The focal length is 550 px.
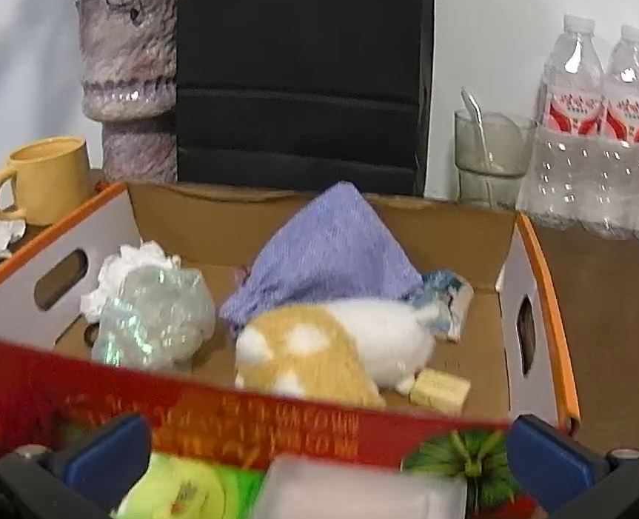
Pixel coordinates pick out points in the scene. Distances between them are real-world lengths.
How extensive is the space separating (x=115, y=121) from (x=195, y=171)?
113mm

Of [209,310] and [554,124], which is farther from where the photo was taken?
[554,124]

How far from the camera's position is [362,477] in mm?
215

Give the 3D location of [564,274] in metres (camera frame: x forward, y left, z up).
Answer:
(0.461, -0.220, -0.012)

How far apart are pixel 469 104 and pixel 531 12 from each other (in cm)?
12.6

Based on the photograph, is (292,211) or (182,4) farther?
(182,4)

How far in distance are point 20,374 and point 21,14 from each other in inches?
27.28

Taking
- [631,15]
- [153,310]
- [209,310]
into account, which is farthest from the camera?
[631,15]

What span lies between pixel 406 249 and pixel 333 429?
0.227m

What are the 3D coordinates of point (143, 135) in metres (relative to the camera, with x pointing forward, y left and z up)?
(0.601, 0.202, 0.143)

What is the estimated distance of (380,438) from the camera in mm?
217

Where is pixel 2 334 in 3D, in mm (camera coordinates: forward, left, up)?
(304, 200, -45)

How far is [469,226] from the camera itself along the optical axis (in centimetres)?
40.5

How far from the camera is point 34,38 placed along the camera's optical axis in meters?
0.708

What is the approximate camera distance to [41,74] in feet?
2.395

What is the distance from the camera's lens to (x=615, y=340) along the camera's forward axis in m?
0.368

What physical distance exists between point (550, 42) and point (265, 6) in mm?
297

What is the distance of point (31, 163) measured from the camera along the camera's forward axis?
0.522 metres

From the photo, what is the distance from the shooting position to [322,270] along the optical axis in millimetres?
364

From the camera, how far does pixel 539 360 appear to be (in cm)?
27.1

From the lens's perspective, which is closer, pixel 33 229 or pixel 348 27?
pixel 348 27

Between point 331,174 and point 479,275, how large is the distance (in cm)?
18.8

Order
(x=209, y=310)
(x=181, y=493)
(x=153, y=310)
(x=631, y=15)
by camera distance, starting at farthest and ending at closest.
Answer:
(x=631, y=15)
(x=209, y=310)
(x=153, y=310)
(x=181, y=493)
